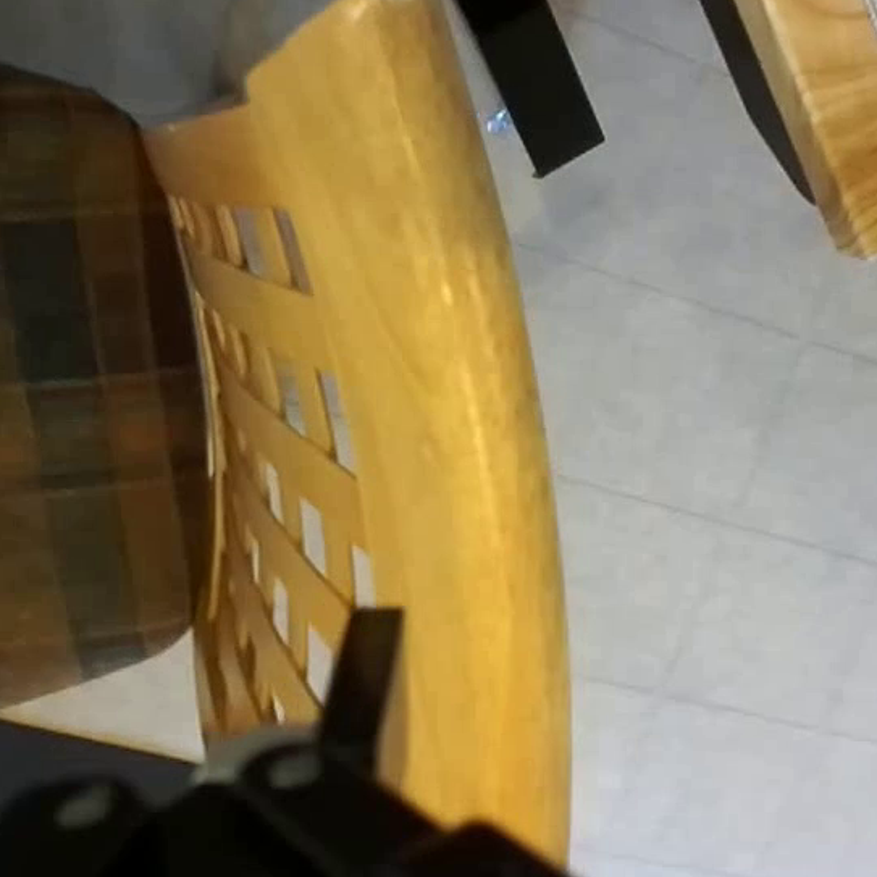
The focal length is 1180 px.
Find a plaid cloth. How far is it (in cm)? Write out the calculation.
Pixel: (57, 517)
Edge pixels: (42, 693), (73, 88)
Size in pixels = √((73 - 42)² + (693 - 88)²) = 606 px
Actual size ≈ 40.6 cm
Distance = focal length · actual size / size in pixels = 1180 · 40.6 / 606 = 79.1 cm
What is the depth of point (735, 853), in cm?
154.7
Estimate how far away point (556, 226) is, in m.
1.242
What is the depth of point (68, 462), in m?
0.776
